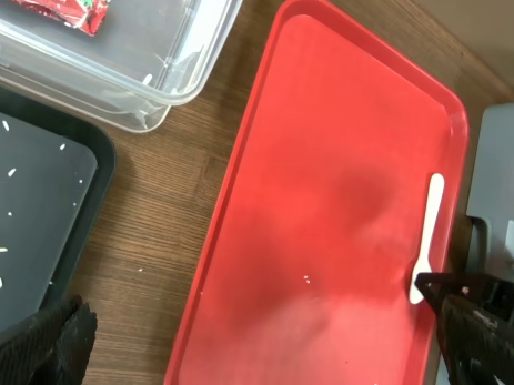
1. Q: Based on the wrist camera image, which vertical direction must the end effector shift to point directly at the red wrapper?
The answer is up.
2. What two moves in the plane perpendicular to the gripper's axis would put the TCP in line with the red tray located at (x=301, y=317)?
It's 3.6 centimeters to the right and 19.7 centimeters down.
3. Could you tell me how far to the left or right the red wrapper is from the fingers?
Close to 13.5 centimeters to the left.
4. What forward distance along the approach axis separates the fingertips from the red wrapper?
Close to 20.8 centimeters.
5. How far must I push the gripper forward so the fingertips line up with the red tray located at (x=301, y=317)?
Roughly 18.7 centimeters.
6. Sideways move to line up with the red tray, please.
About 3.6 centimeters to the right.
